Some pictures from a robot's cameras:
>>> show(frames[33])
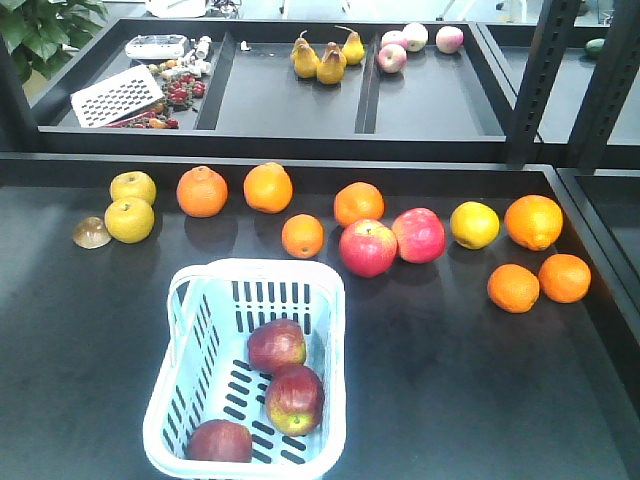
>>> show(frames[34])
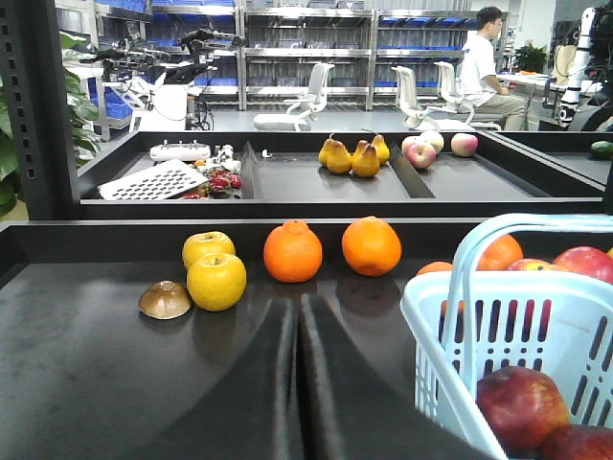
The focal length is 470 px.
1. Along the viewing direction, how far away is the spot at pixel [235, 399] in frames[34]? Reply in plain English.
The spot at pixel [235, 399] in frames[34] sits about 7.5 centimetres away.
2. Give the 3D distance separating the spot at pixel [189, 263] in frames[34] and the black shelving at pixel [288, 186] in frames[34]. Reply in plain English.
54.3 centimetres or so.
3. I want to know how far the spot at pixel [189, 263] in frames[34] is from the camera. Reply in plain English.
70.9 centimetres from the camera.
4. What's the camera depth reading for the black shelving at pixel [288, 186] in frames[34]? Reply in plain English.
About 121.5 centimetres.
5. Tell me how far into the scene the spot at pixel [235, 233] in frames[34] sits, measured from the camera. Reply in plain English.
Around 79.2 centimetres.
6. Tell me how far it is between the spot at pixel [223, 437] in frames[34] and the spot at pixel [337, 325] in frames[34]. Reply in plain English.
Roughly 4.0 centimetres in a straight line.
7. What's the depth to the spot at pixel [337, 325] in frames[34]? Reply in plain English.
9.9 centimetres or so.
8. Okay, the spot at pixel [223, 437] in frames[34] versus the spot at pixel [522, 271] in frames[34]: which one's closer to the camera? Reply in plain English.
It's the spot at pixel [223, 437] in frames[34].
